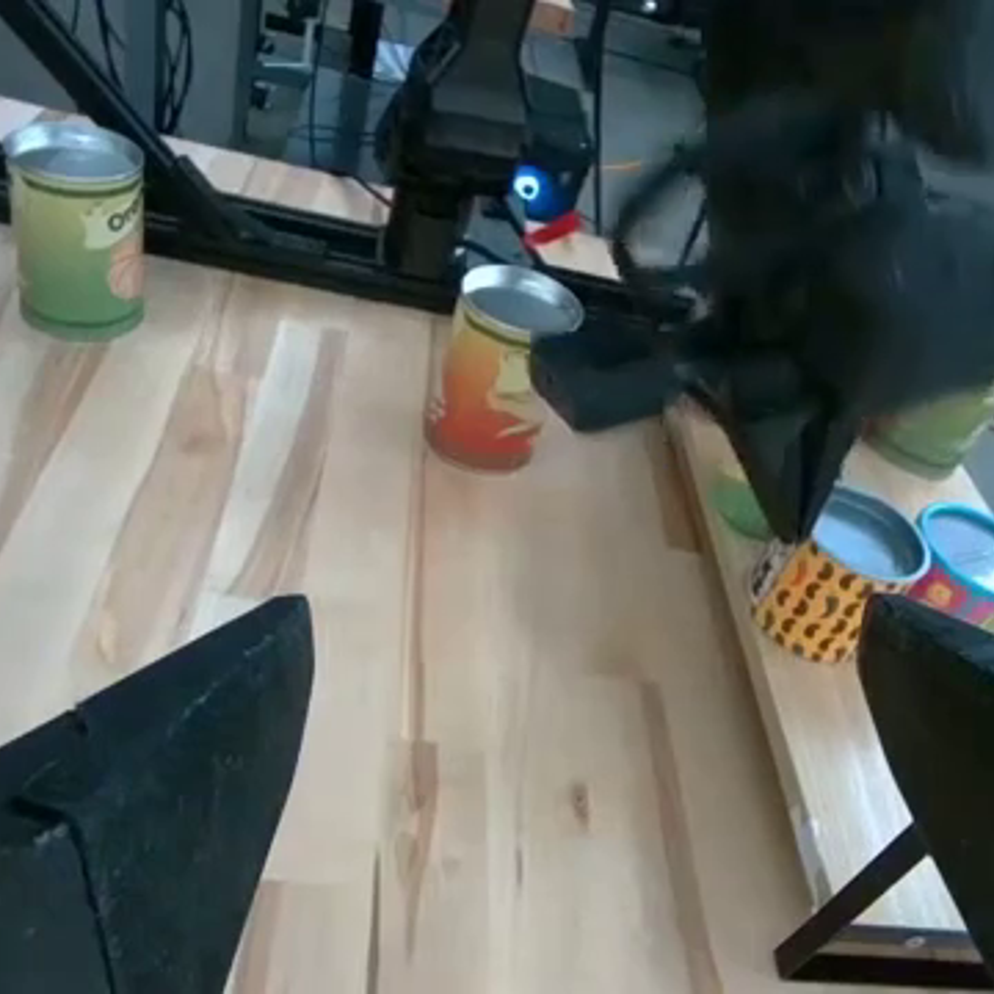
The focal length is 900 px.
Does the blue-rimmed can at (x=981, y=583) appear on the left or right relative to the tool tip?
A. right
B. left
A
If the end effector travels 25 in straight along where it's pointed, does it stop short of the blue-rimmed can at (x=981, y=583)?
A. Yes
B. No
B
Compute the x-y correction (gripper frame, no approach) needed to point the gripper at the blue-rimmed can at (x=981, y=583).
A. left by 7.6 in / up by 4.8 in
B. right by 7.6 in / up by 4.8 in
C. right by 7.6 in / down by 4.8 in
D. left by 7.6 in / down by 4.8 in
C
